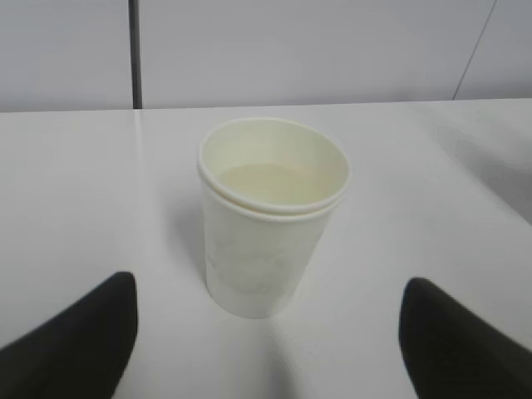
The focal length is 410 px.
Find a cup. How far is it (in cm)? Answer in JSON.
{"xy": [274, 176], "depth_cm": 22.1}
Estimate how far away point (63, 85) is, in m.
0.35
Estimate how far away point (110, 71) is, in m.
0.36
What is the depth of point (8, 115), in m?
0.34
